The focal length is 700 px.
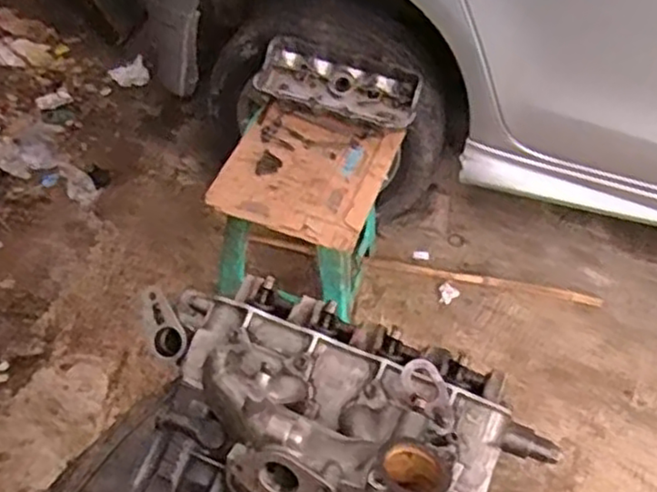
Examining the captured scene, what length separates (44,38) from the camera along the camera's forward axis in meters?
2.019

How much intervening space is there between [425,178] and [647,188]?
48.4 centimetres

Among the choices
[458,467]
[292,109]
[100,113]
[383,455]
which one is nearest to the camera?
[383,455]

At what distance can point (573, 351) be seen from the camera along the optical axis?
1.607 metres

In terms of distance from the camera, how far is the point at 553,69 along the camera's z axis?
141.2cm

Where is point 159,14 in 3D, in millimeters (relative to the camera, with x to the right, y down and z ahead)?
(-405, -554, 1687)

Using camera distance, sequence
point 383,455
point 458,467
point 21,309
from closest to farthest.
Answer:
point 383,455 < point 458,467 < point 21,309

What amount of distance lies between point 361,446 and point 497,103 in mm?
1037

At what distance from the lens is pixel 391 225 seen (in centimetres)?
173.2

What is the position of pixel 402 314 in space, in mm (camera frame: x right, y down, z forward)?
(176, 164, 1677)

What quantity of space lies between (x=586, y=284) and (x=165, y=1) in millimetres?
1202

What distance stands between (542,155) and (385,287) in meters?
0.477

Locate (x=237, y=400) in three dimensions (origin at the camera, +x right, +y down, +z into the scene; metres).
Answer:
(-0.080, 0.136, 0.619)

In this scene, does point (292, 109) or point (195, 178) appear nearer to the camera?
point (292, 109)

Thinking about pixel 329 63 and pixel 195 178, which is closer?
pixel 329 63

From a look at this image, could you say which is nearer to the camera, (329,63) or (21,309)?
(329,63)

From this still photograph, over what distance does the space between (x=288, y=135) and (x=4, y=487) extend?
34.11 inches

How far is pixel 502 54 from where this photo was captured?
1.399m

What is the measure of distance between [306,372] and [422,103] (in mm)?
904

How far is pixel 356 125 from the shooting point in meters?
1.375

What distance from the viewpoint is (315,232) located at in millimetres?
1231

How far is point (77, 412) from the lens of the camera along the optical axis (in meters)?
1.472

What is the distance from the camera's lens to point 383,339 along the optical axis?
28.67 inches
